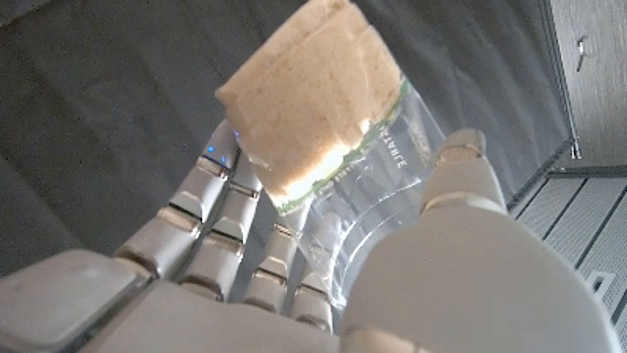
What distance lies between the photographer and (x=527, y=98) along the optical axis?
998 mm

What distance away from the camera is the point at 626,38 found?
5.755ft

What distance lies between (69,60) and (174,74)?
5.06 inches

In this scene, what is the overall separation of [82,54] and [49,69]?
0.043 metres

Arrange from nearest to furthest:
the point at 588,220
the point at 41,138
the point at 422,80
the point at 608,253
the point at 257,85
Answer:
the point at 257,85
the point at 41,138
the point at 422,80
the point at 608,253
the point at 588,220

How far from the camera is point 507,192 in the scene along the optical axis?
0.963m

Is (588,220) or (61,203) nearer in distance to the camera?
(61,203)

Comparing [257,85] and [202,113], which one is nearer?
[257,85]

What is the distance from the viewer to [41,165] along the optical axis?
1.432 ft

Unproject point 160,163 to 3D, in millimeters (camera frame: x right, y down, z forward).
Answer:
(-226, -15, 510)

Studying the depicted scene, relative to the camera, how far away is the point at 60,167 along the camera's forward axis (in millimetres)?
446

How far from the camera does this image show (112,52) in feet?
1.571

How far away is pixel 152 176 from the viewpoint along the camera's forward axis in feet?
1.657

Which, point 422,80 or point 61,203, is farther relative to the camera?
point 422,80

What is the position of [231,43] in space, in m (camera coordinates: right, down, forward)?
(-0.129, -0.187, 0.565)

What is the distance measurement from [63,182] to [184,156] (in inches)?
6.27

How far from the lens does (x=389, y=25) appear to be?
740 mm

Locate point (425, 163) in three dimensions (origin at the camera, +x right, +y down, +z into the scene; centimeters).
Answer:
(3.7, -0.3, 11.8)

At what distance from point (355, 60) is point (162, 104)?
46.6 centimetres

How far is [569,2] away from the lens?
1841 mm

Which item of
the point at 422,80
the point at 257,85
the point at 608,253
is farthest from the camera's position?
the point at 608,253

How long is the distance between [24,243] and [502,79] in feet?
3.397

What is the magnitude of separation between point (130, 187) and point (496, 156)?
85.7 cm
